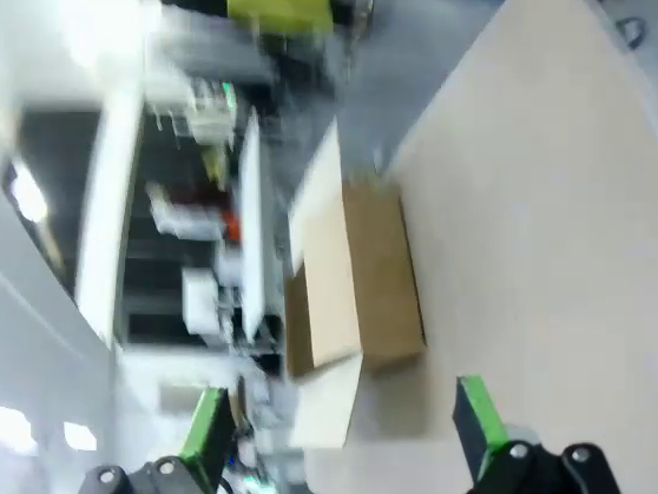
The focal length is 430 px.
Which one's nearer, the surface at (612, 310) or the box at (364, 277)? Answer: The surface at (612, 310).
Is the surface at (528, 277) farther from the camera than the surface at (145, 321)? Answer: No.
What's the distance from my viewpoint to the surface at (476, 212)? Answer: Approx. 489 millimeters.
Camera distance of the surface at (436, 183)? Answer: Approx. 580 millimeters.
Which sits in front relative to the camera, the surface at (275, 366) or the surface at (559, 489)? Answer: The surface at (559, 489).
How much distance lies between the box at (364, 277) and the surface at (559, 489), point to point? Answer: Approx. 514 millimeters.
